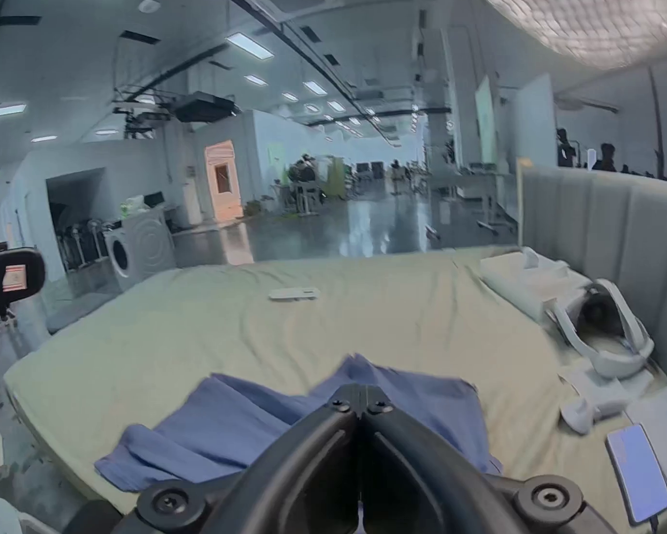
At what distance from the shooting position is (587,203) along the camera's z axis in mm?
500

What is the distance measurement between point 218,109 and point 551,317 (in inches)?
319.24

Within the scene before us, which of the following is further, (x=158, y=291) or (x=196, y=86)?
(x=196, y=86)

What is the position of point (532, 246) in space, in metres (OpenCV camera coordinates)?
(0.767, -0.083, 0.878)

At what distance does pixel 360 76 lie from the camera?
20.370ft

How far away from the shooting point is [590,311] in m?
0.427

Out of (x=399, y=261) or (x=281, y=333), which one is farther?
(x=399, y=261)

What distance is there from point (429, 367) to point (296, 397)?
9.94 inches

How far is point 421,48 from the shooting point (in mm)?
5247

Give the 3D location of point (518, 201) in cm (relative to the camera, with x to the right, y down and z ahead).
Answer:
(78.3, -28.6, 97.3)

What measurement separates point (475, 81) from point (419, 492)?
6.692 metres

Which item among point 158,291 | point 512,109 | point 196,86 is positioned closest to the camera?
point 158,291

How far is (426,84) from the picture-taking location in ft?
18.456

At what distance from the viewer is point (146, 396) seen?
1.528 ft

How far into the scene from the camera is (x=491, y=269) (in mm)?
715

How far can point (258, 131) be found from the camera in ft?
21.620

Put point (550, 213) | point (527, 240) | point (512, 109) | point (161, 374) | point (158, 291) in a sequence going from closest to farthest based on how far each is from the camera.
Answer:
point (161, 374) → point (550, 213) → point (527, 240) → point (158, 291) → point (512, 109)

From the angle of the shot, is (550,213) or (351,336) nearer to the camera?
(351,336)

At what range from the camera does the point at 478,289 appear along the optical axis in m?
0.725

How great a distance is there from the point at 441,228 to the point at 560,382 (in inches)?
133.65

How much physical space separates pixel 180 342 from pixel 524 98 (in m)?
3.730

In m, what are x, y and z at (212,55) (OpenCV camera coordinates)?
(-2.455, -4.110, 4.033)

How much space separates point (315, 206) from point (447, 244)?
4.018m
